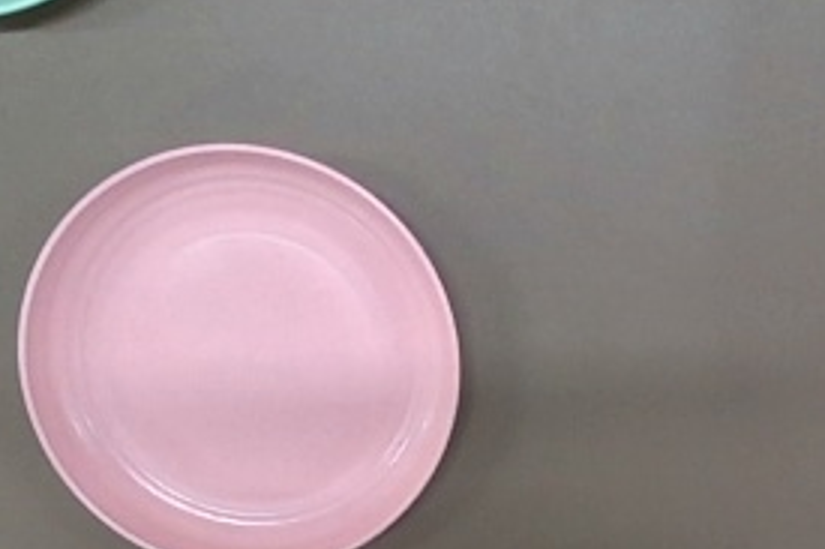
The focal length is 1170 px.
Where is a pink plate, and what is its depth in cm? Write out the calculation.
Location: (241, 355)
Edge pixels: (19, 360), (460, 360)
Span in the image = 460 − 19 = 441 px
True span ≈ 19.9 cm
Depth = focal length × true span / span in the image = 1170 × 19.9 / 441 = 52.8 cm
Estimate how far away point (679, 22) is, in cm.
51.6
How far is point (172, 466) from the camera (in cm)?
55.8
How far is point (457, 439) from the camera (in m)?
0.56
